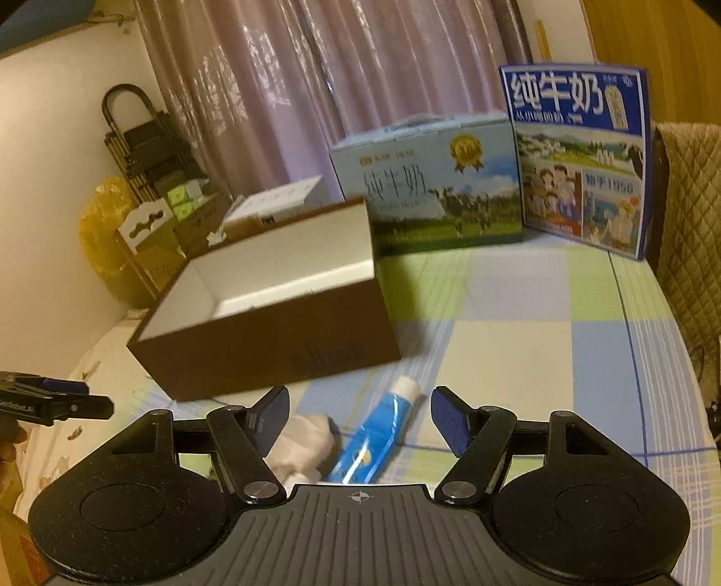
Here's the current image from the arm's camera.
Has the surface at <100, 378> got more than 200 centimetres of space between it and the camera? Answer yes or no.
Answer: no
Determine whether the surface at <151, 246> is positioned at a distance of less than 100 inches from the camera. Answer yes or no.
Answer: yes
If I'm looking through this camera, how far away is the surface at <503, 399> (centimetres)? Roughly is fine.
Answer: around 31 centimetres
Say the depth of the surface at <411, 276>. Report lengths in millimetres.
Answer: around 516 millimetres
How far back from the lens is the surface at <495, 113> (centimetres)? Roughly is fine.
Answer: around 42 centimetres
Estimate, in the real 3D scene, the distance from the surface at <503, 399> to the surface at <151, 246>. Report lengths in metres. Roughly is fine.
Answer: around 1.29 metres
